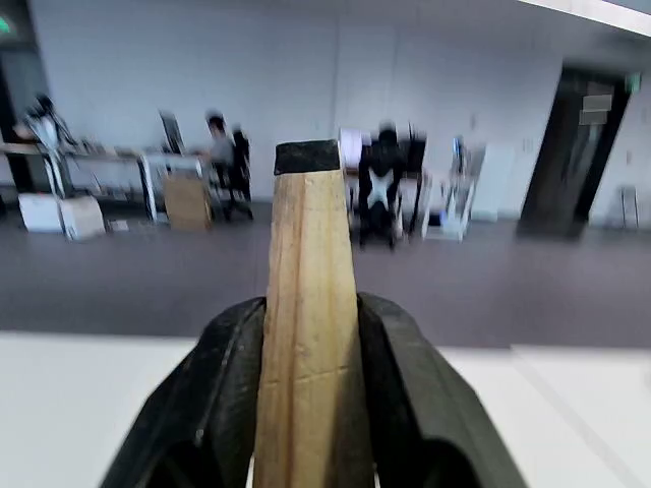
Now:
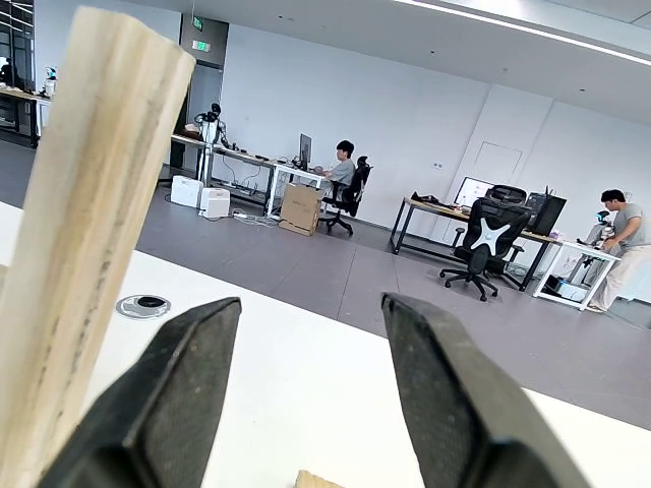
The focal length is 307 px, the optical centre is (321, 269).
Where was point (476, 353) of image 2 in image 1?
on the gripper
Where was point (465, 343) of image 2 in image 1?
on the gripper
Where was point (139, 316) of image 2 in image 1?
out of view
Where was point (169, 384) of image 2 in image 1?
on the gripper
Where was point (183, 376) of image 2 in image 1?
on the gripper
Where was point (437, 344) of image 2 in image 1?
on the gripper
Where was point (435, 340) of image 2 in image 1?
on the gripper
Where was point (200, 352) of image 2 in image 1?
on the gripper
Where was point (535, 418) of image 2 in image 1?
on the gripper
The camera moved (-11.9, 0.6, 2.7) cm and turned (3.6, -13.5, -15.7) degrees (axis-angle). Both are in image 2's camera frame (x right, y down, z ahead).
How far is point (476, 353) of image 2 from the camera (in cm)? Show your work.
Match in image 1: it moves with the camera, so can't triangulate
Estimated depth ≈ 6.3 cm
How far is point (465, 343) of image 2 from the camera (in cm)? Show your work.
Match in image 1: it moves with the camera, so can't triangulate
Estimated depth ≈ 6.6 cm
